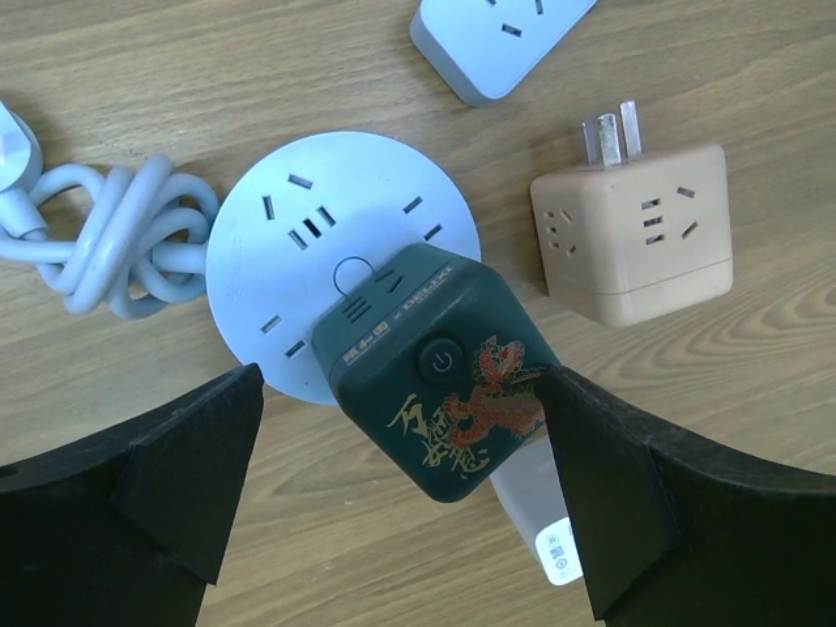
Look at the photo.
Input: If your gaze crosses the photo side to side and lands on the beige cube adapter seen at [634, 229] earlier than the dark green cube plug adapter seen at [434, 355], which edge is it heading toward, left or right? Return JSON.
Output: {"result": "left"}
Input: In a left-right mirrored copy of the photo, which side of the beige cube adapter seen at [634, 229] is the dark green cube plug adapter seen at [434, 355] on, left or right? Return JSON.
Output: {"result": "right"}
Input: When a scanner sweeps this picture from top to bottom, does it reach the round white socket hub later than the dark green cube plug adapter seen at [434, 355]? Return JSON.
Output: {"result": "no"}
